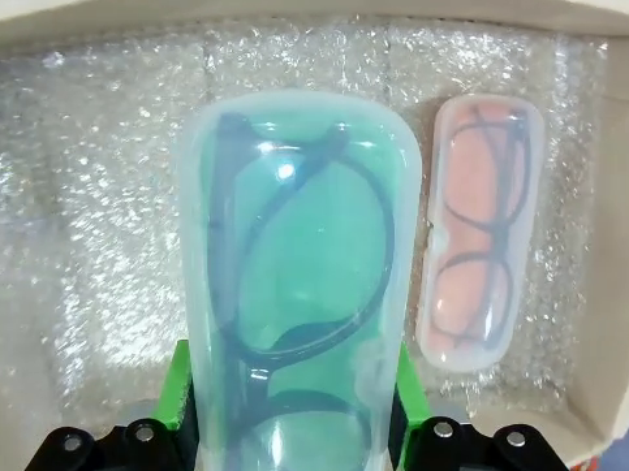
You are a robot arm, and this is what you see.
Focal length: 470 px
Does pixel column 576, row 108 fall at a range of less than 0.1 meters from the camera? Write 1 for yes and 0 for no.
0
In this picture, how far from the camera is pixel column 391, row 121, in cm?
It's roughly 10.6 centimeters from the lens.
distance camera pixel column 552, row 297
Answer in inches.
Pixel column 552, row 297 sits about 10.9 inches away.
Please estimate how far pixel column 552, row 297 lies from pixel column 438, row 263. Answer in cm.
I get 9.2 centimeters.
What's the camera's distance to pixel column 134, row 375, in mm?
About 273 millimeters from the camera.
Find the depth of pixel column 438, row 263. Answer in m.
That's 0.256 meters.
